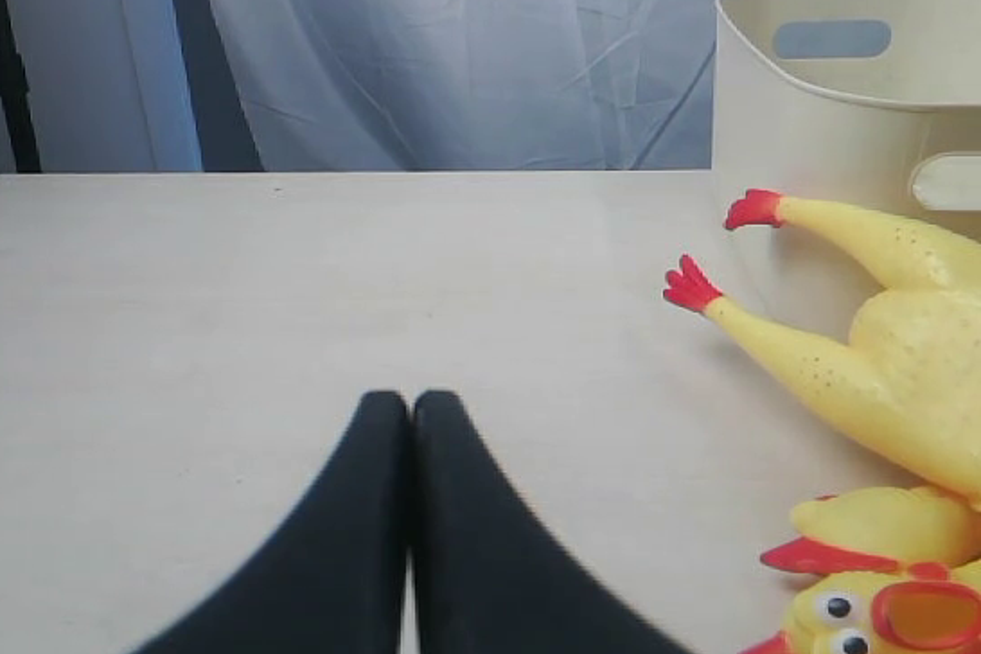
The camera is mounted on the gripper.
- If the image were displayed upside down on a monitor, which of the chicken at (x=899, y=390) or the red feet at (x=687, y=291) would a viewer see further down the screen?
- The red feet.
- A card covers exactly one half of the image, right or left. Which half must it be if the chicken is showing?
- Left.
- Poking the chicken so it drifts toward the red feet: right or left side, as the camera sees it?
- Right.
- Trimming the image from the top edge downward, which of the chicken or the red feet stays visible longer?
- The chicken.
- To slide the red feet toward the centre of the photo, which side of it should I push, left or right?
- Right.
